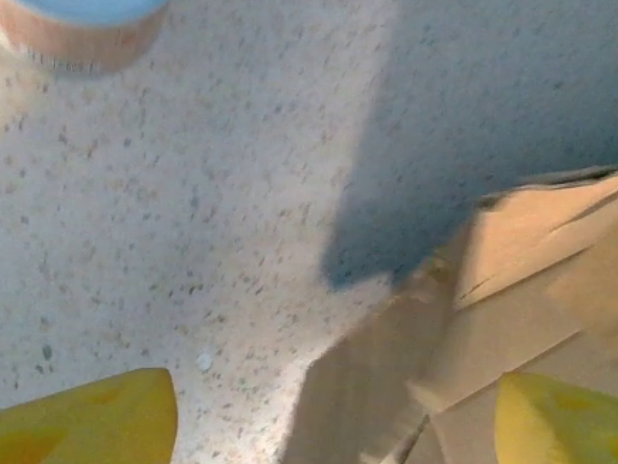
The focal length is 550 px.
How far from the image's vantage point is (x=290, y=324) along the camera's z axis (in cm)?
26.9

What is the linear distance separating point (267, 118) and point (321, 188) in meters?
0.044

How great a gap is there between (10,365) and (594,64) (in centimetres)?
39.2

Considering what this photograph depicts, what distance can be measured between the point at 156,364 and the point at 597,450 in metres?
0.205

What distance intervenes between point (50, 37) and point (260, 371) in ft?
0.542

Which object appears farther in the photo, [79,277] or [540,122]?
[540,122]

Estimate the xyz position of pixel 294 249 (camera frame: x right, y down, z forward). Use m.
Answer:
(-0.007, 0.008, 0.272)

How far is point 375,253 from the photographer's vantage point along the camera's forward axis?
291mm

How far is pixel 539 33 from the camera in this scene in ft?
1.157

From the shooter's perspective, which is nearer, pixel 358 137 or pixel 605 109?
pixel 358 137

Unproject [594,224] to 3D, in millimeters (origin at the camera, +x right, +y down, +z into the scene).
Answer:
(82, -2, 154)

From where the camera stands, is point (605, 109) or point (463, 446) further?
point (605, 109)

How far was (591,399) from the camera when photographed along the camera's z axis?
0.078 m

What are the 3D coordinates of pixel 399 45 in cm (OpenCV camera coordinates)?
(5.1, -10.5, 30.5)

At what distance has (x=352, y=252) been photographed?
28.5 cm

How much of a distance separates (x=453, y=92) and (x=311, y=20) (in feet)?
0.314

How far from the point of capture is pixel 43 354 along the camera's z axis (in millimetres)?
225

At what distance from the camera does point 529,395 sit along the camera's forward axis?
0.080 meters

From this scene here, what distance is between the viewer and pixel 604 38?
0.380m

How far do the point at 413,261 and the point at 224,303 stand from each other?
10.7cm

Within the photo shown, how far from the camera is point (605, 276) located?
0.156 m

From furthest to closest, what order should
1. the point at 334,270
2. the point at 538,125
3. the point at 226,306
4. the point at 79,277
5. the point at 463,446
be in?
the point at 538,125
the point at 463,446
the point at 334,270
the point at 226,306
the point at 79,277

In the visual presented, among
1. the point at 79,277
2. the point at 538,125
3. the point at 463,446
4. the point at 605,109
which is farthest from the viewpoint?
the point at 605,109
